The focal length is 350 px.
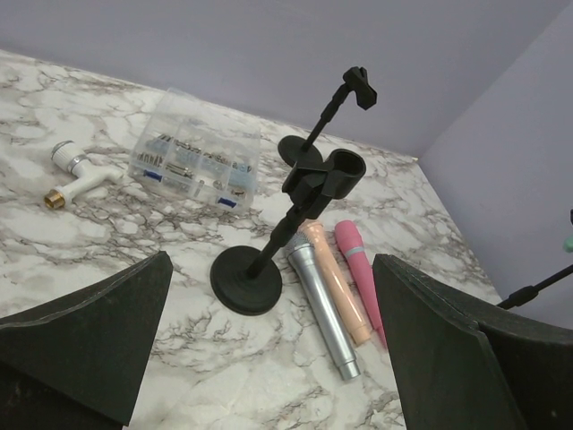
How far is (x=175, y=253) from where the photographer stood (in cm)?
49.5

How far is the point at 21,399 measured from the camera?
6.6 centimetres

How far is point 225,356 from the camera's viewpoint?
0.438 metres

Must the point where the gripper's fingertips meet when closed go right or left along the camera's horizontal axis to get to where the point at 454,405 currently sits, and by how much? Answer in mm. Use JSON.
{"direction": "right", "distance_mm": 44}

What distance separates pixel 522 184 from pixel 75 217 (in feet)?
3.084

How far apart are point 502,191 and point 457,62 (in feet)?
1.119

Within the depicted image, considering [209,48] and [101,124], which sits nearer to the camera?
[101,124]

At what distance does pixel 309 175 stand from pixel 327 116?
15.51 inches

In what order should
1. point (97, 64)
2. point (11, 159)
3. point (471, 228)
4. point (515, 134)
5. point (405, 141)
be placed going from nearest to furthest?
point (11, 159)
point (97, 64)
point (515, 134)
point (471, 228)
point (405, 141)

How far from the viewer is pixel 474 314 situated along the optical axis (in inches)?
3.22

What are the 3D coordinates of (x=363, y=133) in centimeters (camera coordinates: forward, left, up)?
(96.3, -20.4, 23.7)

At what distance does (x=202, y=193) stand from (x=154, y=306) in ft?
1.505

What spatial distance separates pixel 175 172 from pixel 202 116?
19.4 centimetres

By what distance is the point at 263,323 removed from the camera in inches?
19.35

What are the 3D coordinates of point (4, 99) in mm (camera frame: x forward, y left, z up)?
(518, 424, 178)

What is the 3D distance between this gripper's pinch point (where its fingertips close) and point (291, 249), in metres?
0.416

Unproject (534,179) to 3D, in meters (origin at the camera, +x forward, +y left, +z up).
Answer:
(0.827, -0.585, 0.095)

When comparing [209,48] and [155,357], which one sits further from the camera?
[209,48]

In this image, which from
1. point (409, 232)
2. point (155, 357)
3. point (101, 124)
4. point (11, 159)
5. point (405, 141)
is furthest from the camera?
point (405, 141)

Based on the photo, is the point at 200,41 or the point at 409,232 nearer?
the point at 200,41

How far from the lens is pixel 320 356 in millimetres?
502

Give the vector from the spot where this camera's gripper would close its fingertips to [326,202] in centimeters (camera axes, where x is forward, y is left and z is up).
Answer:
(20.4, -4.4, 3.5)

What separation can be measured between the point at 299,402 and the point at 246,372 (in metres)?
0.080

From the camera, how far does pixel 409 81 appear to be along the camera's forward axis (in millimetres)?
858

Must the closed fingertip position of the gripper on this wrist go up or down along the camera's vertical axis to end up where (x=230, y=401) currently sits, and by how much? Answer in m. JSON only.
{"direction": "down", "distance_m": 0.195}

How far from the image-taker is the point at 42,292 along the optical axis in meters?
0.386

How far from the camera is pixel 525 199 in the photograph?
839 mm
